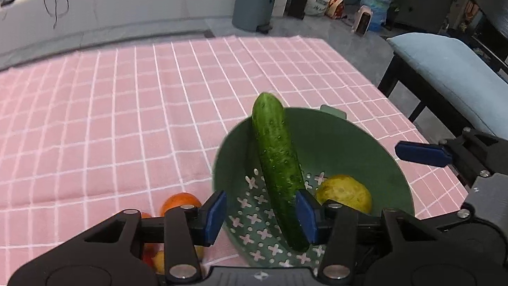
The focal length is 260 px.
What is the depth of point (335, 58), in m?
0.57
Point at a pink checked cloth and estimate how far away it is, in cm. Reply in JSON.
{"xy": [85, 137], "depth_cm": 28.9}
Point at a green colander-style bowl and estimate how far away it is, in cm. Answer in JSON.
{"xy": [330, 145], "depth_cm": 29.8}
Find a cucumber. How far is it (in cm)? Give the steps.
Pixel: (281, 170)
Edges: (263, 177), (300, 168)
Size in pixels = √((300 - 263)² + (177 - 168)²) = 38 px
True size ≈ 3.6 cm
Distance from the camera = focal length · true size / size in pixels = 260 · 3.6 / 38 = 24.6 cm
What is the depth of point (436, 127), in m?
1.22
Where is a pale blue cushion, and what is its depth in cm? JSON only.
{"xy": [444, 61], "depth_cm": 51.1}
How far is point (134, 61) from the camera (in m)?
0.42
